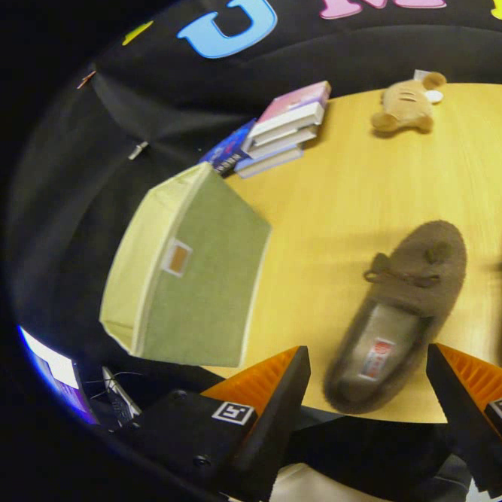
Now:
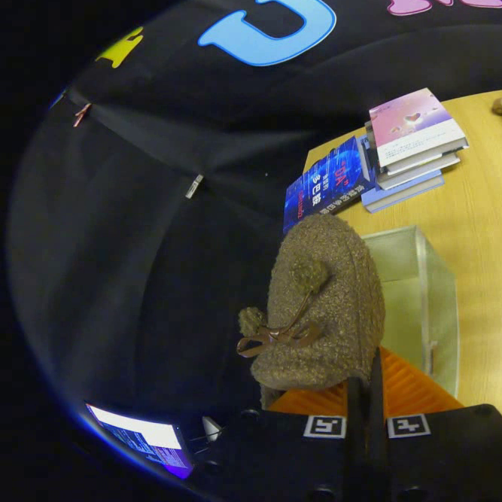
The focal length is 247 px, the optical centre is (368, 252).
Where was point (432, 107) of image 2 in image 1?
[314, 94]
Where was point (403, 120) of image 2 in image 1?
[287, 104]
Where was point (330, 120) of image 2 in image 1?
[255, 106]
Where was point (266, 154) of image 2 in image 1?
[202, 131]
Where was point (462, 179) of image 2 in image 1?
[316, 153]
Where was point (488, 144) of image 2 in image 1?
[355, 126]
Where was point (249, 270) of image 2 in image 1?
hidden
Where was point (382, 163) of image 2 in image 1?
[249, 136]
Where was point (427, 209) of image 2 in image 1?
[278, 178]
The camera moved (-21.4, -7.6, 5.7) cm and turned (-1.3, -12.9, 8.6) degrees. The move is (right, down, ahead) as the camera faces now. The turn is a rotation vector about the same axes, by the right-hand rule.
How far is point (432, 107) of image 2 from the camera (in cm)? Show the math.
Match in image 1: (314, 94)
Lens distortion: too large to triangulate
Depth by eye ≈ 41.0 cm
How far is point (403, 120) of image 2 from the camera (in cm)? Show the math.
Match in image 1: (287, 104)
Lens distortion: too large to triangulate
Depth by eye ≈ 43.3 cm
